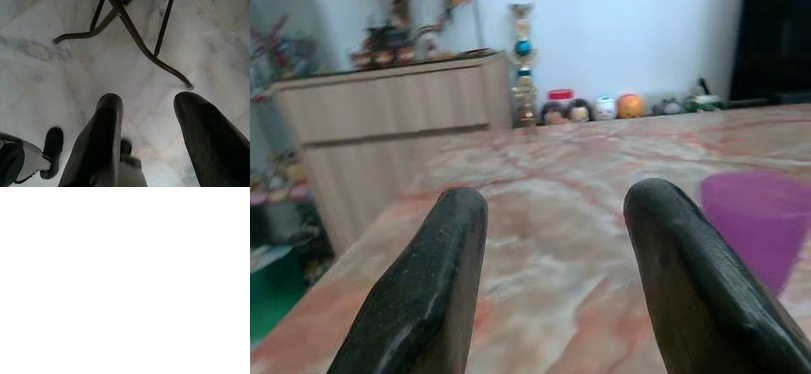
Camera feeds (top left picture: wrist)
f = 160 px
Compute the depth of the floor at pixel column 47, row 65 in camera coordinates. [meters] 0.699 meters
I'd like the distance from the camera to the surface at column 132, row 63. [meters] 0.697 meters
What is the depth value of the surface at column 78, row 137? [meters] 0.067 meters
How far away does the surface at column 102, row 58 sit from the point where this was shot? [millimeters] 698 millimeters
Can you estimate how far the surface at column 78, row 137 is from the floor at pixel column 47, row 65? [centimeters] 72.5 centimeters
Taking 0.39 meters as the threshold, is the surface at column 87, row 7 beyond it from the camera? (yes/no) Yes
